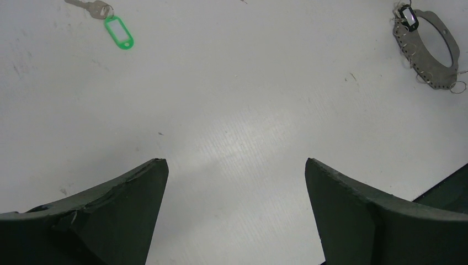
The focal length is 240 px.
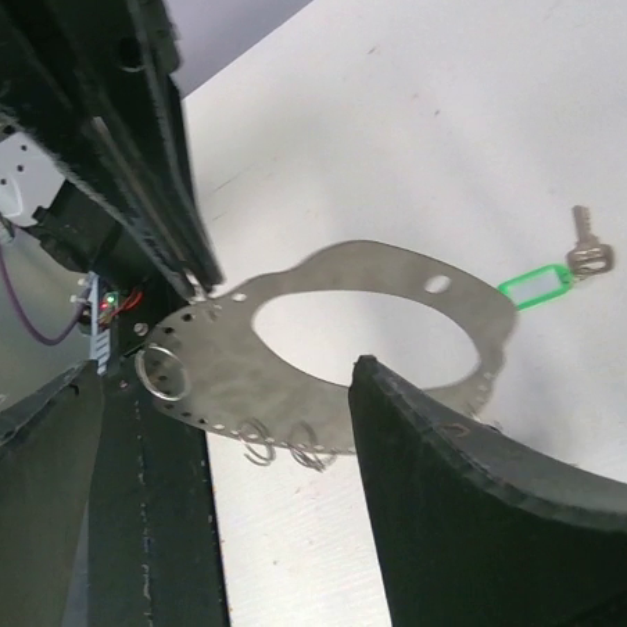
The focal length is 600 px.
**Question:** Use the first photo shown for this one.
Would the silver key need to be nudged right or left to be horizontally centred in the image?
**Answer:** right

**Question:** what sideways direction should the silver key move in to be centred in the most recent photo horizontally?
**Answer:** left

